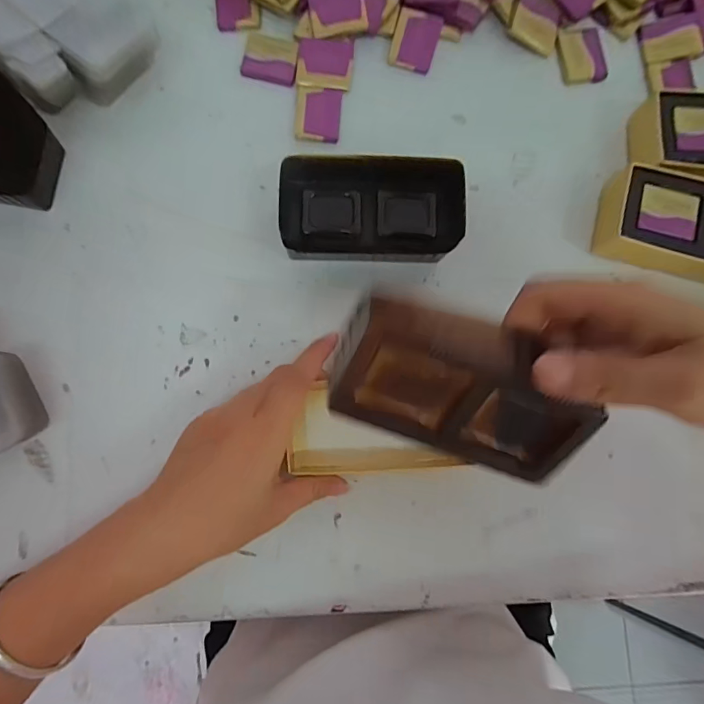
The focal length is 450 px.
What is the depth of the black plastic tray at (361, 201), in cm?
30.1
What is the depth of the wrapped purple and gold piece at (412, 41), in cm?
33.1
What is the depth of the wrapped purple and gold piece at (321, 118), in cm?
32.6
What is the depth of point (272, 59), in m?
0.33
